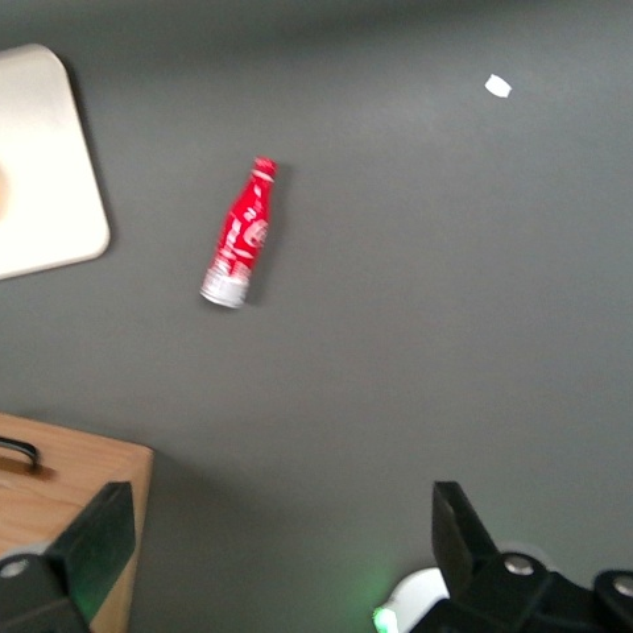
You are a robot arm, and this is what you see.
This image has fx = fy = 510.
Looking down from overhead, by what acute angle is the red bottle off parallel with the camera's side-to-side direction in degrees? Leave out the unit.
70
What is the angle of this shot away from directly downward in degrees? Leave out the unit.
9
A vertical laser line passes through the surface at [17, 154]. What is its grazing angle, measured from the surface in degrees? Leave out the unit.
90
